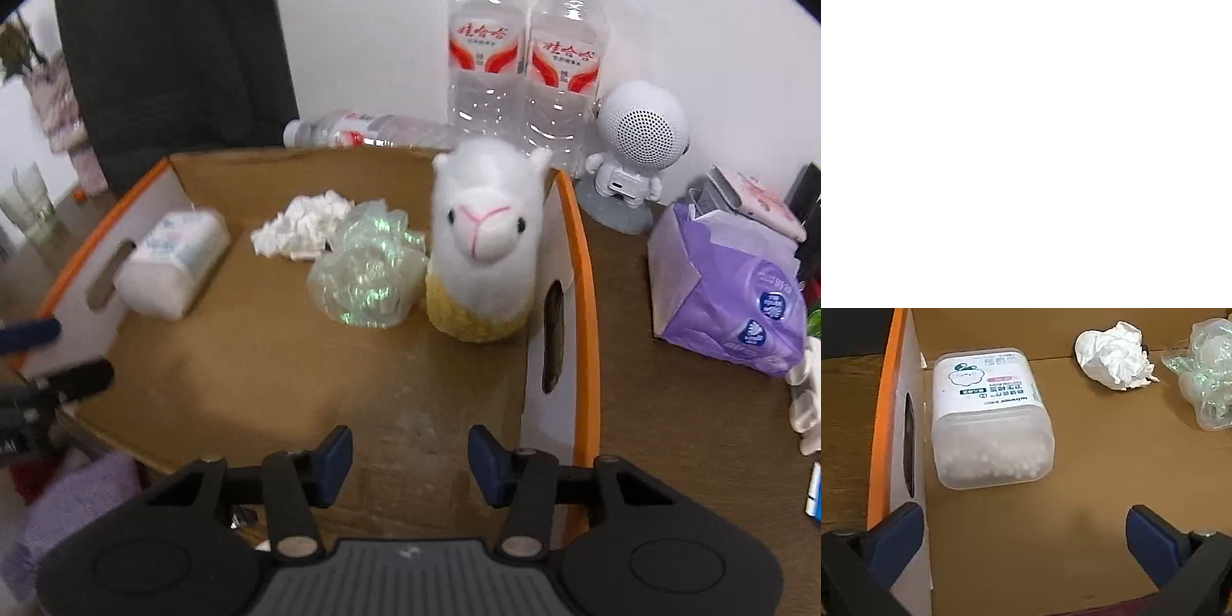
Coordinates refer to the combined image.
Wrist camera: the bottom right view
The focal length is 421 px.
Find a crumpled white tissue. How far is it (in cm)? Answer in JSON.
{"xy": [1115, 355], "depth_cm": 28.7}
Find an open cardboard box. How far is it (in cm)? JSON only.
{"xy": [893, 392], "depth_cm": 19.5}
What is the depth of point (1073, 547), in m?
0.21
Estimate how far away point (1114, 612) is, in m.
0.12
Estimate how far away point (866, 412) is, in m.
0.28
